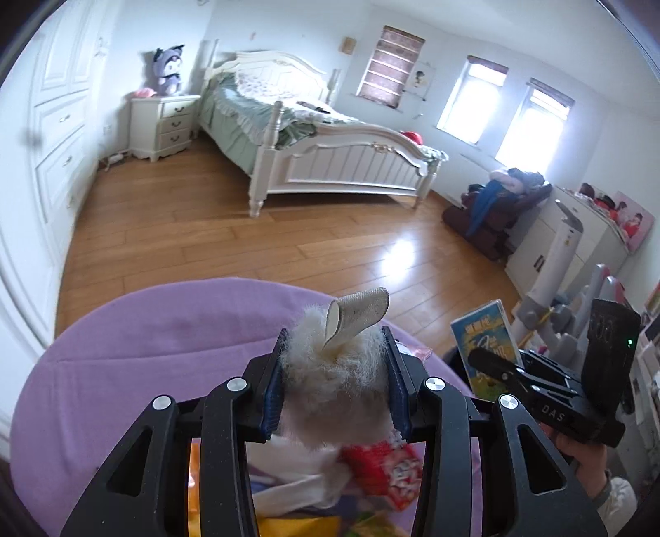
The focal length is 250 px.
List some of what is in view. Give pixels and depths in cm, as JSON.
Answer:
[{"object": "fluffy white toy", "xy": [334, 371], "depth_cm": 9.2}, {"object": "red box", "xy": [384, 471], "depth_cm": 15.8}, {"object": "round table", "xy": [123, 371], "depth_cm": 16.6}]

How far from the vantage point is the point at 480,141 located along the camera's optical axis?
2.622 m

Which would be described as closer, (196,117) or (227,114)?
(227,114)

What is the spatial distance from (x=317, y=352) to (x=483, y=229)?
8.804 ft

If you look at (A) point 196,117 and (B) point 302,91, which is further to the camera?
(B) point 302,91

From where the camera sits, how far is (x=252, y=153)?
131.5 cm

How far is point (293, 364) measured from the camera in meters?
0.096

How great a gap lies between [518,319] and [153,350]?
808mm

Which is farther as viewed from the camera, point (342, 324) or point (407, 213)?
point (407, 213)

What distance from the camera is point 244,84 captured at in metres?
2.136

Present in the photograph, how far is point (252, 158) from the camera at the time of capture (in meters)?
1.320

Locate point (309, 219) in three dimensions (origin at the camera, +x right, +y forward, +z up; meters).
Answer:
(-0.142, 1.652, 0.376)

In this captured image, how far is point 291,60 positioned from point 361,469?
3734mm

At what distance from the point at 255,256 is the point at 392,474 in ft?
3.787

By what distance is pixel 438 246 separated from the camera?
2028mm

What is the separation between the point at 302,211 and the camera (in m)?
1.709

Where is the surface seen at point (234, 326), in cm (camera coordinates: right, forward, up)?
(-10.3, 25.4, -5.3)

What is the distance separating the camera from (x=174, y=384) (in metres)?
0.185
